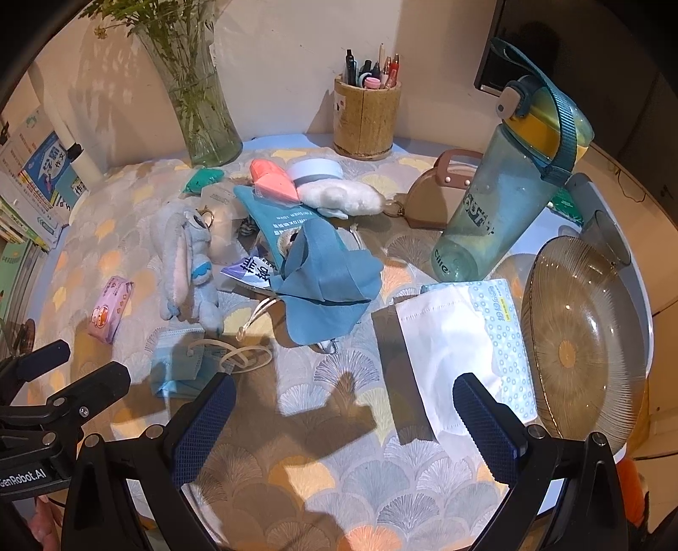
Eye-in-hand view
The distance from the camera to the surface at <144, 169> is 35.3 cm.
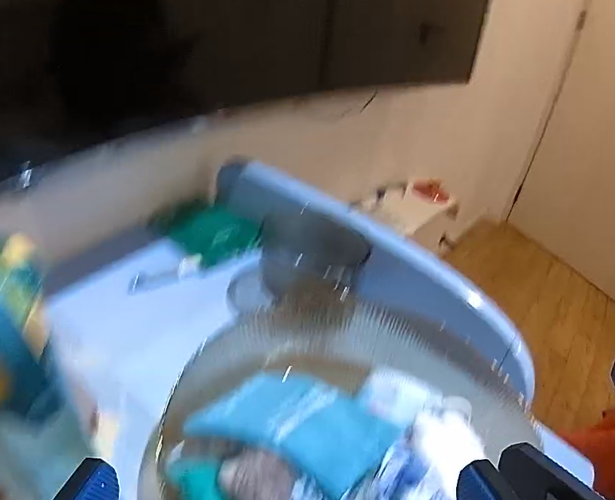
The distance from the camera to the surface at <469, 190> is 159.9 cm.
